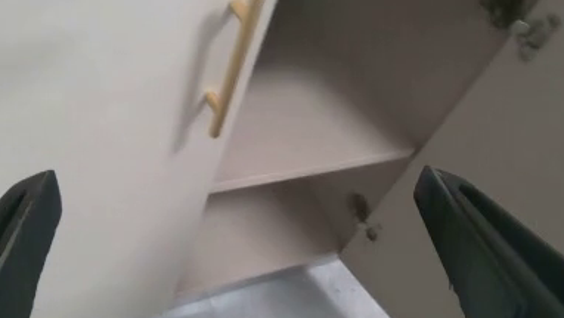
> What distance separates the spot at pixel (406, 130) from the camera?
812 mm.
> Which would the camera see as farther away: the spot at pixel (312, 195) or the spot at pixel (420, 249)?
The spot at pixel (312, 195).
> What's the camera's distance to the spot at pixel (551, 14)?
620 mm.
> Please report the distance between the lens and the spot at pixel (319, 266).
1049 mm.
